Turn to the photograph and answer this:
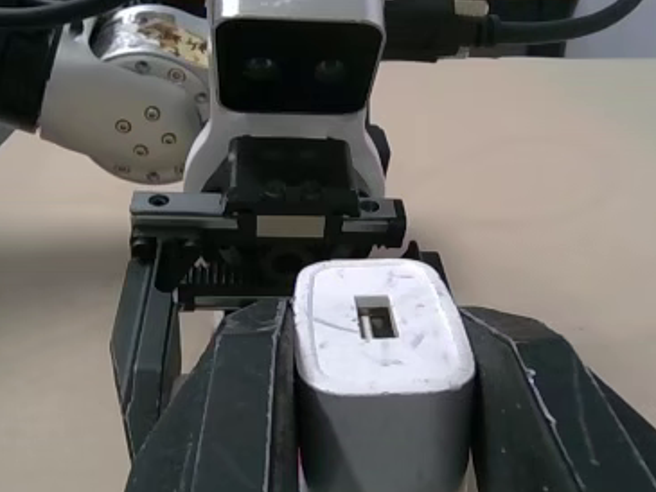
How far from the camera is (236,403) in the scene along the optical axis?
0.230 feet

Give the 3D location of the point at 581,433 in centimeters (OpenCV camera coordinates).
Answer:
(2.4, 1.7, 6.6)

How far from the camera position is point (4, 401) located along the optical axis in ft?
0.706

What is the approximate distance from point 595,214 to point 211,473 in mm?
346

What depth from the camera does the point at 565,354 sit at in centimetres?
7.6

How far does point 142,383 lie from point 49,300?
132mm

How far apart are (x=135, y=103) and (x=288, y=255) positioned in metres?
0.102

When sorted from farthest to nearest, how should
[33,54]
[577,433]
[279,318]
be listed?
[33,54]
[279,318]
[577,433]

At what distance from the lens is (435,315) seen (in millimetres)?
93

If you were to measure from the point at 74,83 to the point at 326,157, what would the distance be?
11.2 cm

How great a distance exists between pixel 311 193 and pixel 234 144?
3.0 cm

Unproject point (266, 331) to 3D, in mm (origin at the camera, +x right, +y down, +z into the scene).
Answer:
(-7, 10, 85)

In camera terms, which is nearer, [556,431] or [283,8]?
[556,431]

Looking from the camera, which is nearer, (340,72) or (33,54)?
(340,72)

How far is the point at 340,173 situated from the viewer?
0.199 metres

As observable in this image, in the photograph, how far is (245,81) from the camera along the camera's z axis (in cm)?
18.5

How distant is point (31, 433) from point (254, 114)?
111mm

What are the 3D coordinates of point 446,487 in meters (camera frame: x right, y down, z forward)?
(0.015, 0.030, 0.087)

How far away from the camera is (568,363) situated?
0.075m

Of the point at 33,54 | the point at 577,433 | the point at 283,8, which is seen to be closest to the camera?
the point at 577,433

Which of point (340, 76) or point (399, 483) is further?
point (340, 76)

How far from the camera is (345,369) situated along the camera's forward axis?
84mm

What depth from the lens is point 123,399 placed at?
158 millimetres
